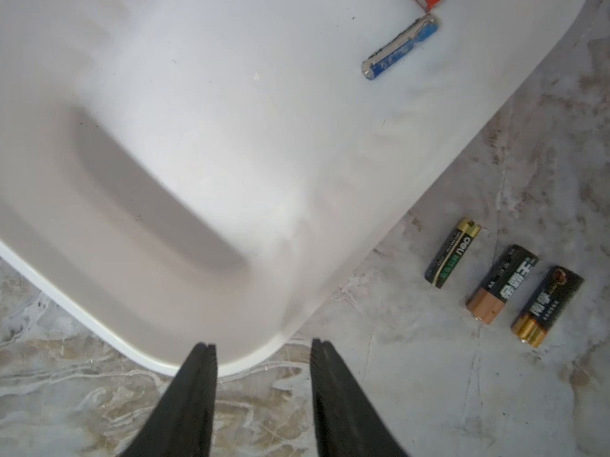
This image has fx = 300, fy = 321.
Which ways, and how much each, should the gripper shift so its fingertips land on the blue battery at (x=400, y=47)? In cm, please. Roughly is fine. Digits only. Count left and down and forward as positive.
(-7, -8, +12)

